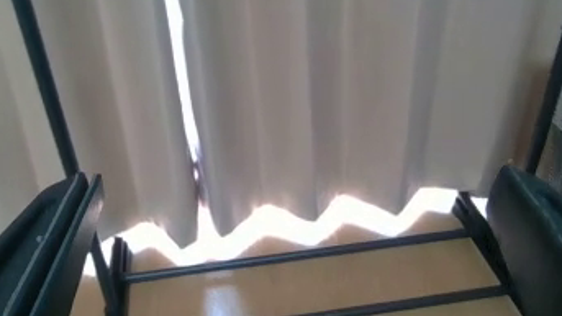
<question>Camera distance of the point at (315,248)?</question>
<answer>41.9 inches</answer>
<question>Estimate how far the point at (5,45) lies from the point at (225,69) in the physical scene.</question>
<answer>13.9 inches</answer>
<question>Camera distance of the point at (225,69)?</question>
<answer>36.3 inches</answer>
